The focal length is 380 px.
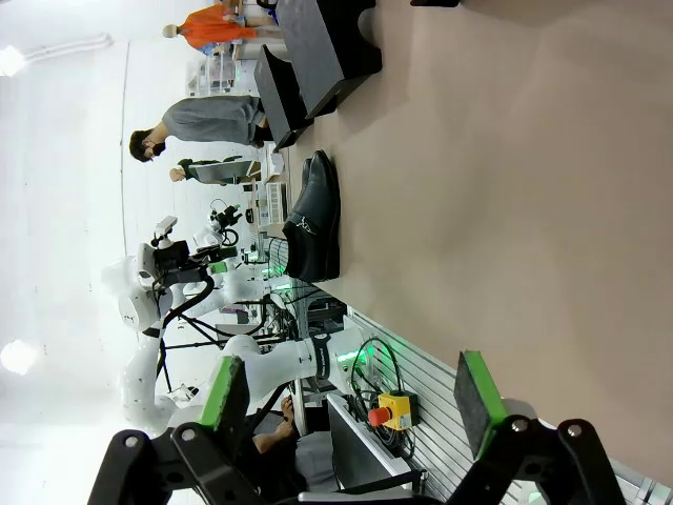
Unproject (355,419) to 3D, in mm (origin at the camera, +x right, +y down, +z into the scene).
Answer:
(57, 484, 1093)

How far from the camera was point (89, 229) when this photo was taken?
459.3cm

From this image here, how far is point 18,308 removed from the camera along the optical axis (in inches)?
166.61

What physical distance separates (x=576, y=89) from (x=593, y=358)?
19.1 centimetres

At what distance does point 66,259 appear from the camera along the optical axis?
176.96 inches

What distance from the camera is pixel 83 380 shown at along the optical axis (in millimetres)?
4572

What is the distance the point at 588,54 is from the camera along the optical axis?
19.4cm

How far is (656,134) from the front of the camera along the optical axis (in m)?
0.16

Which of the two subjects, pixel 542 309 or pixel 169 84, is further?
pixel 169 84

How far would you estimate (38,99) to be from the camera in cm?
422.8

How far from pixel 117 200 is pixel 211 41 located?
2.56 meters

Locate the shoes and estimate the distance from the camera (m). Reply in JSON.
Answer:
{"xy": [313, 220], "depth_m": 0.748}

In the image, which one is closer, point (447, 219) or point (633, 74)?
point (633, 74)

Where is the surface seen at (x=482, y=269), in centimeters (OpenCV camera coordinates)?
(14.0, 1.0, 35.1)

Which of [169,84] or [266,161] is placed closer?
[266,161]

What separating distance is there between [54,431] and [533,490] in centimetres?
614.2

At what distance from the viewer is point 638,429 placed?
17.6cm

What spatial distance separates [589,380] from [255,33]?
446.2cm
